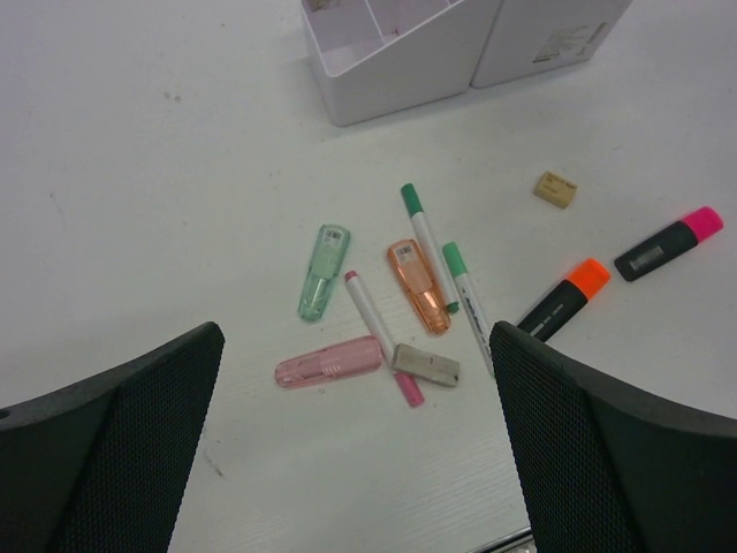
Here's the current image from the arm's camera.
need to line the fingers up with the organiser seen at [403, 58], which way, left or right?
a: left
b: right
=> b: right
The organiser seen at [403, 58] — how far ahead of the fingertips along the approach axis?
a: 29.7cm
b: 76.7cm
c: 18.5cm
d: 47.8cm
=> a: 29.7cm
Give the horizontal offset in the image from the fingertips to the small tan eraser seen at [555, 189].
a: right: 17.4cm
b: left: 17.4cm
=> a: right: 17.4cm
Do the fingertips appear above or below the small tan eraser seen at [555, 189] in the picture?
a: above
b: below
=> b: below
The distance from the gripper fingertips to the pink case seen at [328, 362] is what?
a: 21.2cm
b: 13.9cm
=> a: 21.2cm
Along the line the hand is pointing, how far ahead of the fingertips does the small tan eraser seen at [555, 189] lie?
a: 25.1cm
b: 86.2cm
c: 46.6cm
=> a: 25.1cm
